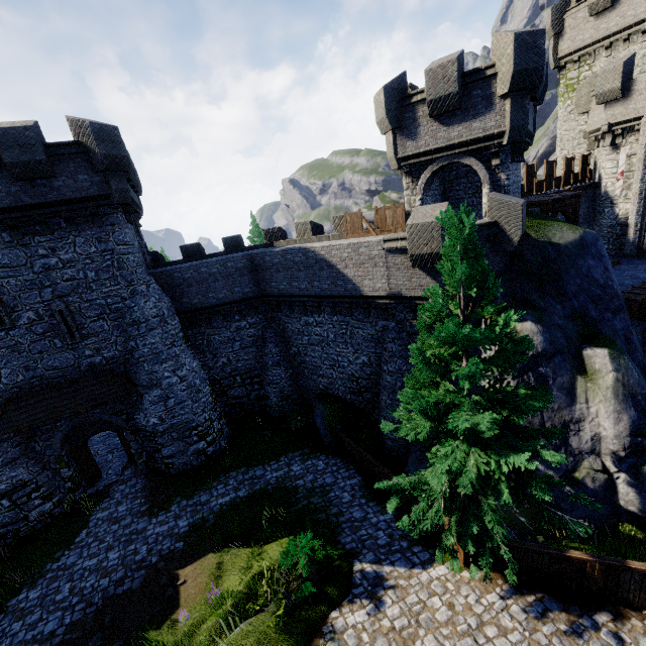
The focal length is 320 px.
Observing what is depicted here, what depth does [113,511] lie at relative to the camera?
52.4ft

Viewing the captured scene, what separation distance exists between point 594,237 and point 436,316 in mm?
10980

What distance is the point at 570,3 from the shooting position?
2389 cm

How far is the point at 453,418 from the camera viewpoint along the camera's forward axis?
827 centimetres

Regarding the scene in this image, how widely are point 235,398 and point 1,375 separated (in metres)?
11.6

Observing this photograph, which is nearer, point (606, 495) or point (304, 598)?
point (304, 598)

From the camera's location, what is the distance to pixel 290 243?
72.1 ft

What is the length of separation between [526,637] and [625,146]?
26.7m

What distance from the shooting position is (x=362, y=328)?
55.3ft

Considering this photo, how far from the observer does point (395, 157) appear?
16250mm

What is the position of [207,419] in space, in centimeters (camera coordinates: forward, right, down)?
(1841, -659, 549)

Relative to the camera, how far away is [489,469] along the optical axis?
832 centimetres

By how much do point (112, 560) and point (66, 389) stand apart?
7.87 metres

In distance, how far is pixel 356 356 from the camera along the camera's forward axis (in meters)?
17.8

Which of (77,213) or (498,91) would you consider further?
(77,213)

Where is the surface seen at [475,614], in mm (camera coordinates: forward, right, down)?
(8391, 3972, 7565)

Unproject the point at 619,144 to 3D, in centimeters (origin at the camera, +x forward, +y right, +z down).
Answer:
(2088, 1915, -1151)

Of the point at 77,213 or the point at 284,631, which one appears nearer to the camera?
the point at 284,631

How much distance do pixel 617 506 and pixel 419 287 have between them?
10.8 m

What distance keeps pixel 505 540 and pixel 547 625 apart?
2.07m

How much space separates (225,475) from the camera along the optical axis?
666 inches

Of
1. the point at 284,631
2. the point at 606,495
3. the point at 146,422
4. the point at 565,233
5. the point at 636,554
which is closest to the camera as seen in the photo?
the point at 284,631

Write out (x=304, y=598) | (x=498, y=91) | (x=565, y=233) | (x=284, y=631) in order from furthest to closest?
(x=565, y=233) → (x=498, y=91) → (x=304, y=598) → (x=284, y=631)
